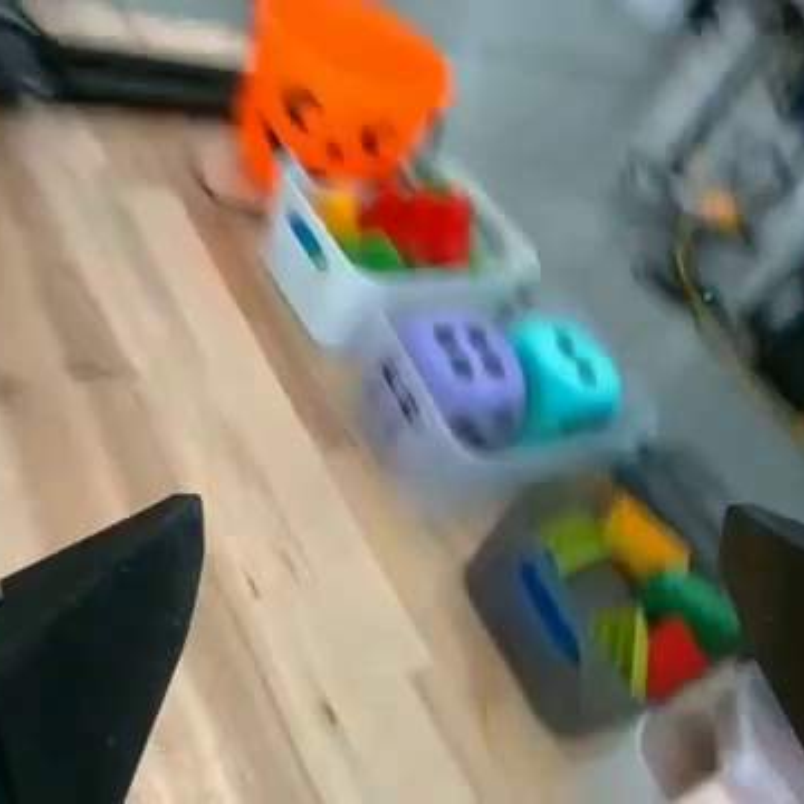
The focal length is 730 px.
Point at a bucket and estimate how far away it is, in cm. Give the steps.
Position in the image: (345, 92)
Endpoints: (240, 96), (450, 96)
Apparent size = 450 - 240 = 210 px
True size ≈ 17.6 cm
Depth = focal length * true size / apparent size = 730 * 17.6 / 210 = 61.2 cm
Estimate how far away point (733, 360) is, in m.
2.835
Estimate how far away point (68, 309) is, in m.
0.464
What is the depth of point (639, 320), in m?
2.726
